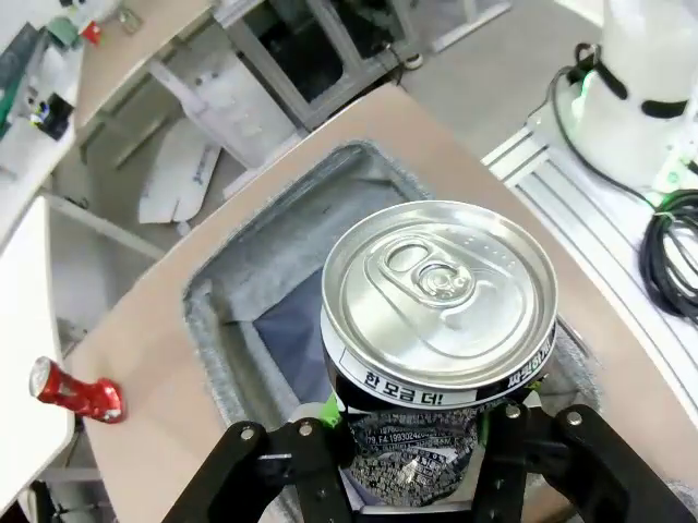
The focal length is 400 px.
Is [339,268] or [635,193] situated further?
[635,193]

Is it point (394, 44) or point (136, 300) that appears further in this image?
point (394, 44)

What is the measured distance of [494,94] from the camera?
4.271 ft

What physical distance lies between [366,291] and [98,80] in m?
1.367

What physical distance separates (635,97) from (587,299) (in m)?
0.209

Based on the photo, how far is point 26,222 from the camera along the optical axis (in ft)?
2.302

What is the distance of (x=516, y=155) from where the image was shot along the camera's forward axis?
48.3 centimetres

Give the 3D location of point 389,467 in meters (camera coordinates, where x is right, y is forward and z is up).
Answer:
(0.012, 0.111, -0.062)

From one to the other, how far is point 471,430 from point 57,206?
4.888 ft

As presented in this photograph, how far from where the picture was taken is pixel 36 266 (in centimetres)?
61.4

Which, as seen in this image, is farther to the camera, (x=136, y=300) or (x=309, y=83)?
(x=309, y=83)

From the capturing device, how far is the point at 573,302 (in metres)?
0.284

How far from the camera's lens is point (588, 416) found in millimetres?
88

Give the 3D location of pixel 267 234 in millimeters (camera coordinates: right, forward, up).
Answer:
(-73, 350, 29)

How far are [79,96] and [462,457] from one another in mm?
1478

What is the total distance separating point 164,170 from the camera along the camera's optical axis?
5.859 feet

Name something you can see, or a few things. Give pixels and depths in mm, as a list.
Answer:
- red can (74, 392): 355 mm

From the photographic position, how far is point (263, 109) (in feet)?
4.583
